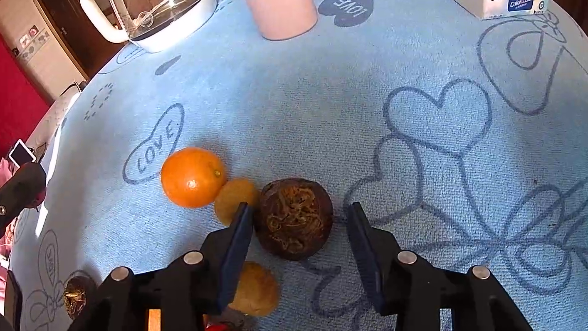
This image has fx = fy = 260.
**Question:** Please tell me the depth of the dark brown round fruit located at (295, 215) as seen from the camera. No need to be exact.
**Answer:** 4 inches

